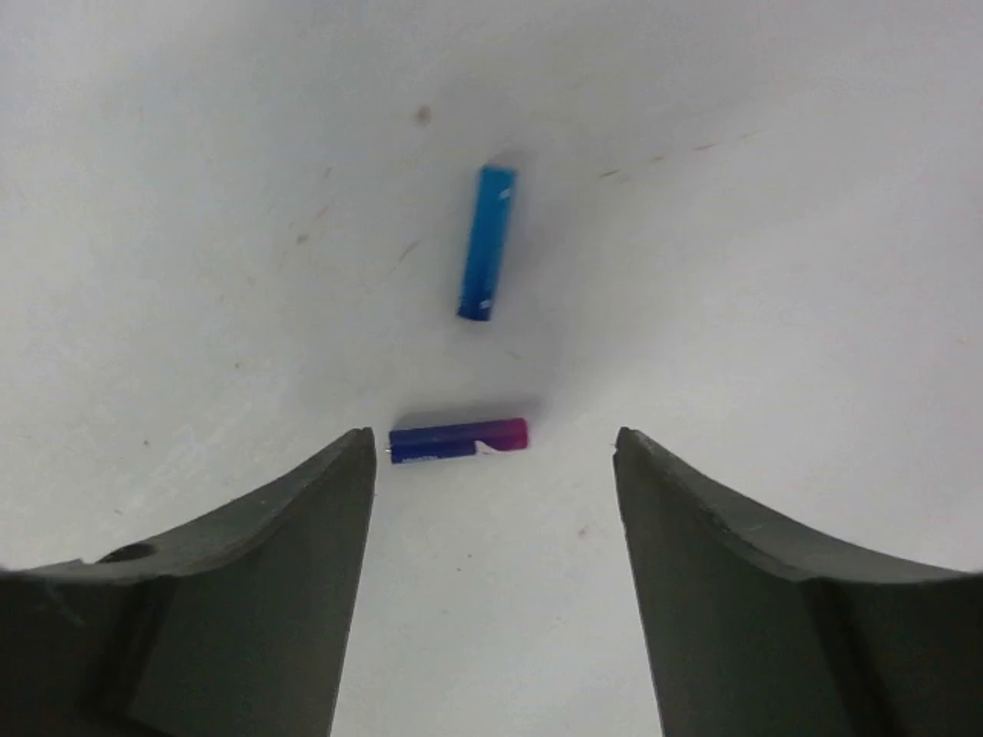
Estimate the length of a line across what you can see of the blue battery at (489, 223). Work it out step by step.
Physical size ≈ 4.3 cm
Opposite edges: (475, 320), (499, 165)
Size in the image = √((499 - 475)² + (320 - 165)²) = 157 px
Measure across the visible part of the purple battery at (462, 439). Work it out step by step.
Physical size ≈ 4.3 cm
Opposite edges: (389, 447), (528, 433)
Size in the image = √((528 - 389)² + (447 - 433)²) = 140 px
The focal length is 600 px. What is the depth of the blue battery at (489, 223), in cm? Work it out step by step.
Distance from the camera = focal length × physical size / size in the image = 600 × 4.3 / 157 = 16.4 cm
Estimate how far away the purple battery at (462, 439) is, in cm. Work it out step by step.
Distance from the camera = focal length × physical size / size in the image = 600 × 4.3 / 140 = 18.4 cm
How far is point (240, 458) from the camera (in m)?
0.18
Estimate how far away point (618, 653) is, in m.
0.23
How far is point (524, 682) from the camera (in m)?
0.23
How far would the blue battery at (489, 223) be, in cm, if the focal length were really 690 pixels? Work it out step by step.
Distance from the camera = focal length × physical size / size in the image = 690 × 4.3 / 157 = 18.9 cm
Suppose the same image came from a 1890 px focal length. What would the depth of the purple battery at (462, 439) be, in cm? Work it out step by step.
Distance from the camera = focal length × physical size / size in the image = 1890 × 4.3 / 140 = 58.0 cm
